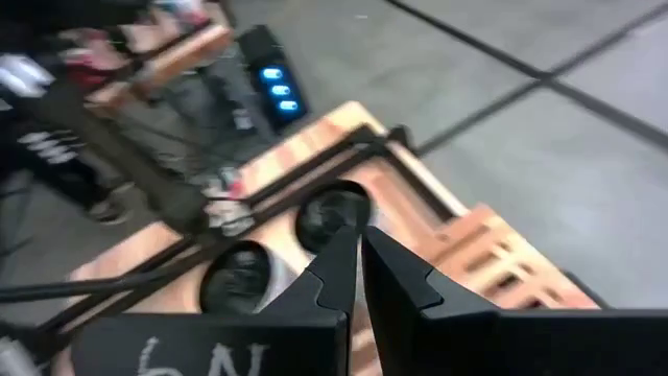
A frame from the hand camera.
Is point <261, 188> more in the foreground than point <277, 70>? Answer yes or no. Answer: Yes.
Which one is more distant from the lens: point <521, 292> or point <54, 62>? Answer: Point <54, 62>.
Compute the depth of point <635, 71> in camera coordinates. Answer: About 61.9 inches.
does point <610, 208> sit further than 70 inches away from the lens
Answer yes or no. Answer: No.
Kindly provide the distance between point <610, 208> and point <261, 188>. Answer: About 50.9 inches.
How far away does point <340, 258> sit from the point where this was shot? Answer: About 3.1 inches.
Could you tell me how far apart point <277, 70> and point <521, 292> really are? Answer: About 74.5 inches.
